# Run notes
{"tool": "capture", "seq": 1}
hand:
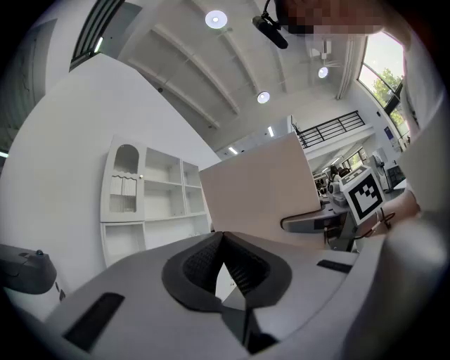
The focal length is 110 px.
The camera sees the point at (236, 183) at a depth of twenty-three centimetres.
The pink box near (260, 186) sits twenty-one centimetres from the camera.
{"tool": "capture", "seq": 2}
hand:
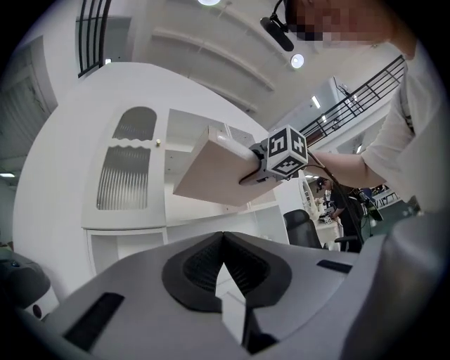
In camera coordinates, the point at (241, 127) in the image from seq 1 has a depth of five hundred eight centimetres.
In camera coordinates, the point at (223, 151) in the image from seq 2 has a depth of twenty-two centimetres.
